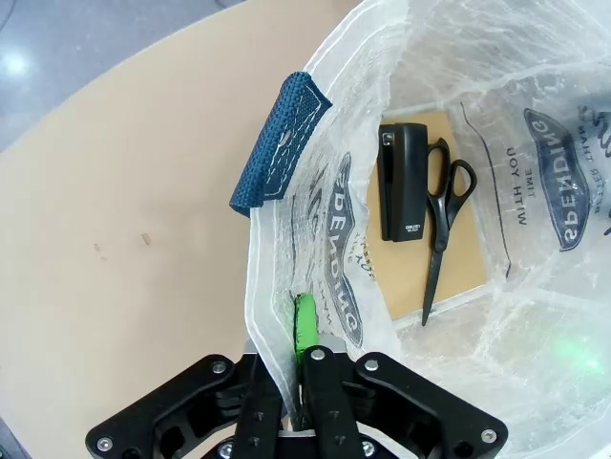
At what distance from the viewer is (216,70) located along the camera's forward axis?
0.329 meters

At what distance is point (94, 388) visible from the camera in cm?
32.6

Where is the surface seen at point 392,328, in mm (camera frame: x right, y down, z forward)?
(87, 93, 326)

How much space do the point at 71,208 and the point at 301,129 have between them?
329mm

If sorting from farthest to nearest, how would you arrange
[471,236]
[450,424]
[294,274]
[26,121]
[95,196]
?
[26,121] > [471,236] > [95,196] > [294,274] > [450,424]

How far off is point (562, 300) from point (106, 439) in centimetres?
38.1

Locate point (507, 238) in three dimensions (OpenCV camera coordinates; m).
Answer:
(0.224, 0.005, 0.339)

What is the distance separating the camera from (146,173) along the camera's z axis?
0.326 metres

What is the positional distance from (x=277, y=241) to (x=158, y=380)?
12.29 inches

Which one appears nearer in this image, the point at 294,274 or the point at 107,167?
the point at 294,274

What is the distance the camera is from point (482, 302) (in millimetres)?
358

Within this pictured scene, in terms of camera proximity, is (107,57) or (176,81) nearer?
(176,81)

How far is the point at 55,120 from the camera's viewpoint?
1.008ft

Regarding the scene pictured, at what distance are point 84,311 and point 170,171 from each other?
18.3 cm

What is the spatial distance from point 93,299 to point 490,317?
0.435m

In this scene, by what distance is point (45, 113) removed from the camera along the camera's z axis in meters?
1.098

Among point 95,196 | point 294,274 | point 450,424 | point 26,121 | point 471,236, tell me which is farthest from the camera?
point 26,121

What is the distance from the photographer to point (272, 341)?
10.4 centimetres

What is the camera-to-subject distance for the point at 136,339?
1.088 feet

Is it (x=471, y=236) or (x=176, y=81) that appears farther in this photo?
(x=471, y=236)

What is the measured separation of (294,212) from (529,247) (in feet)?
0.996

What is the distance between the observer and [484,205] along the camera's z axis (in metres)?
0.354

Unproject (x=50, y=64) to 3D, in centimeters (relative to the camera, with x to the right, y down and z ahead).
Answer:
(-111.1, -73.9, 108.1)
